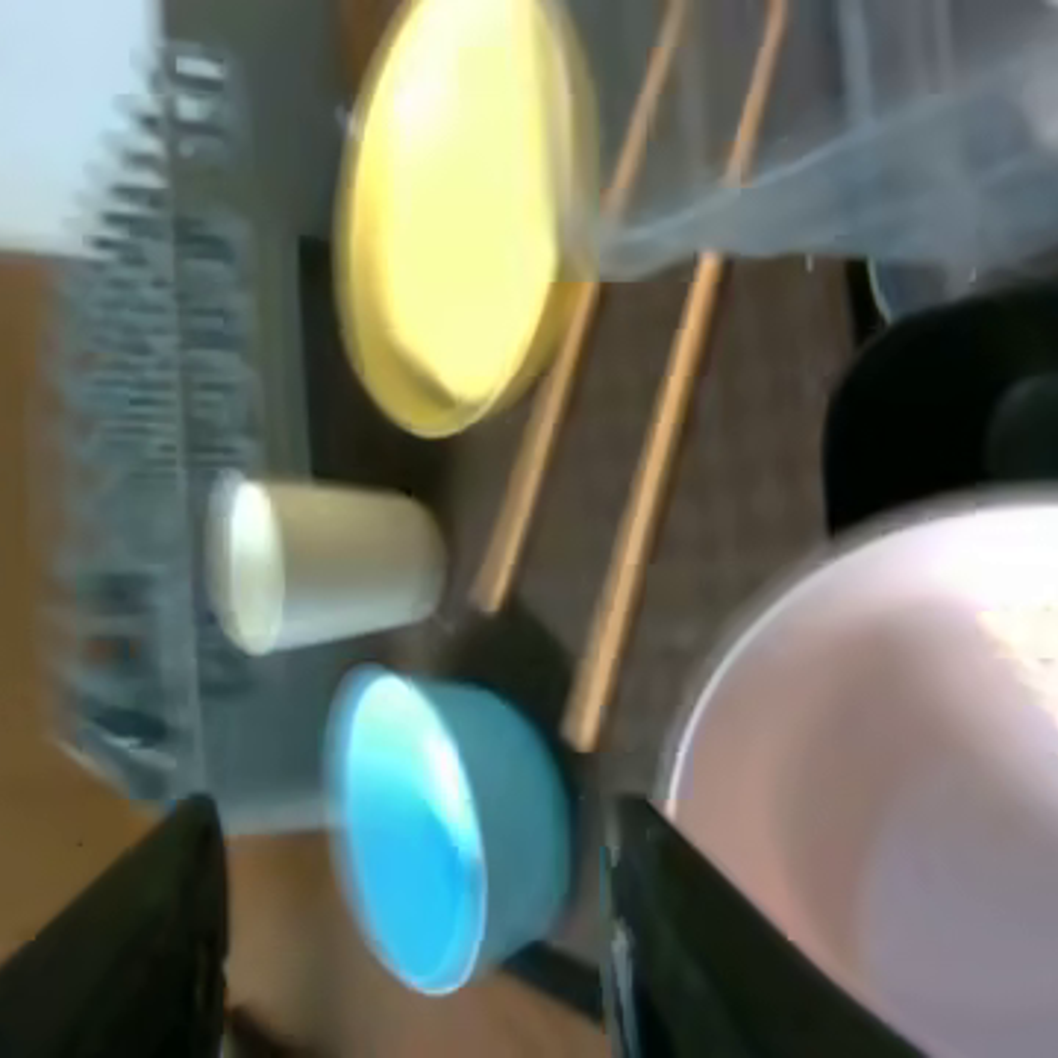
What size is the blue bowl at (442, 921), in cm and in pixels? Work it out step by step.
Real span ~ 10.5 cm
Opposite edges: (435, 683), (468, 981)
Span in the image = sqrt((468 - 435)**2 + (981 - 683)**2) = 300 px
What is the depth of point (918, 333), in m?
0.18
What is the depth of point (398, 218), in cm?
44.9
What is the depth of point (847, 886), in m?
0.20
